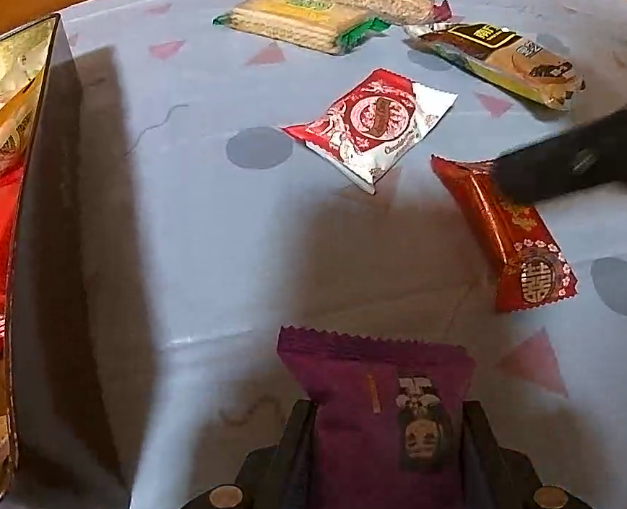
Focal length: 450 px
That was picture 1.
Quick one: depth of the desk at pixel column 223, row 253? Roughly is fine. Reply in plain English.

It's 16 cm away.

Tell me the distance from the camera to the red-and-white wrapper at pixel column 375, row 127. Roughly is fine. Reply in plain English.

Depth: 19 cm.

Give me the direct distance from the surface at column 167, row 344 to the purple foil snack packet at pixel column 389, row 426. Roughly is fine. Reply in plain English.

That's roughly 8 cm.

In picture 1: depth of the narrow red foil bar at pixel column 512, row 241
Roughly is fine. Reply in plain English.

Its depth is about 15 cm.

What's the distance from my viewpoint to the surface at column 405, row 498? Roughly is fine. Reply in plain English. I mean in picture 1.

Around 8 cm.

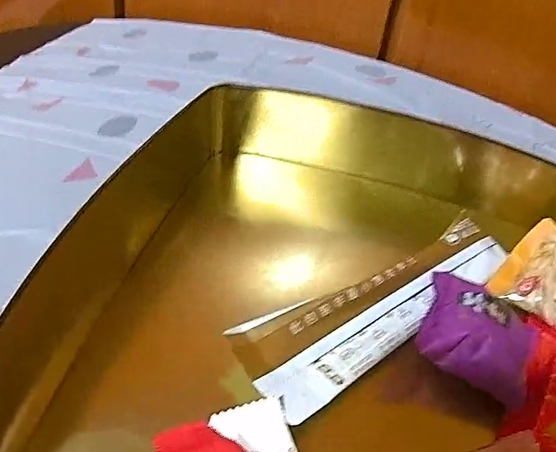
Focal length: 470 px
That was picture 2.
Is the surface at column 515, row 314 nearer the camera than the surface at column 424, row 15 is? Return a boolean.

true

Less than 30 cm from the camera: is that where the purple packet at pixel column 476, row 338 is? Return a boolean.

true

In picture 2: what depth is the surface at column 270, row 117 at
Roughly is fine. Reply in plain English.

It's about 29 cm away.

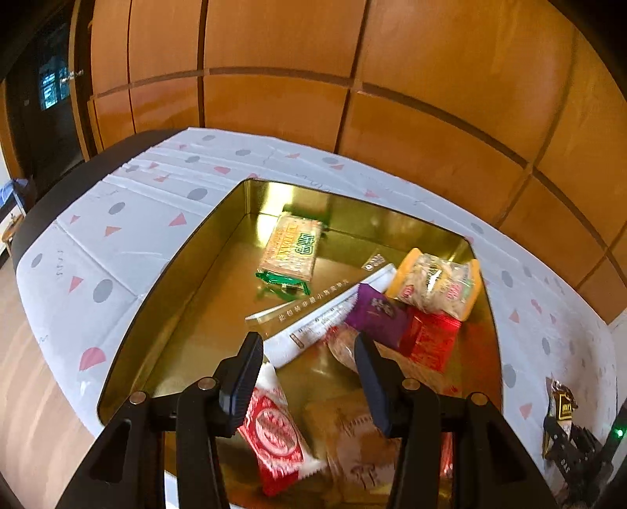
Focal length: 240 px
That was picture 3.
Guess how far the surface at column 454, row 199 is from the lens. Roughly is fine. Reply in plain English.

It's 42 cm away.

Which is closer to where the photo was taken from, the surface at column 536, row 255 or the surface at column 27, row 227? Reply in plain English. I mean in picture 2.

Closer: the surface at column 536, row 255

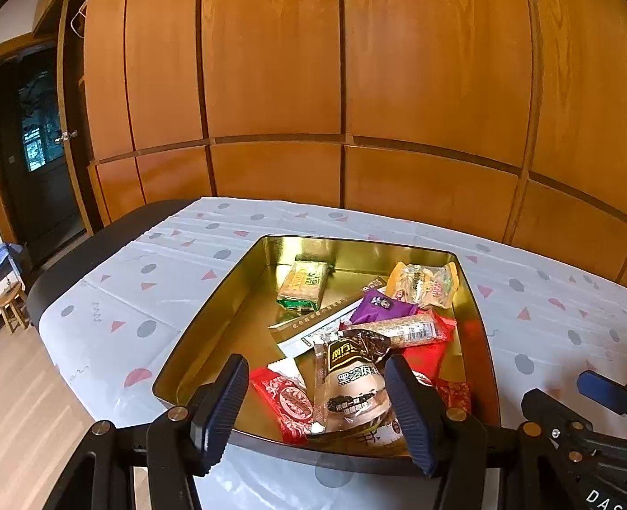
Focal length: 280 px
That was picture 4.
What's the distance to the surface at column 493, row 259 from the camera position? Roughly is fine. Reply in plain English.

43 cm, roughly.

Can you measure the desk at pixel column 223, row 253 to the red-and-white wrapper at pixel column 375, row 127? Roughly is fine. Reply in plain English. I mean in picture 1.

Straight line: 9 cm.

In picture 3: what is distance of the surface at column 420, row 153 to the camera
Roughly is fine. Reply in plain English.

Depth: 39 cm.

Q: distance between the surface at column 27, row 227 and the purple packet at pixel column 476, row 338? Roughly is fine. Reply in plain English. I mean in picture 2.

They're about 25 cm apart.

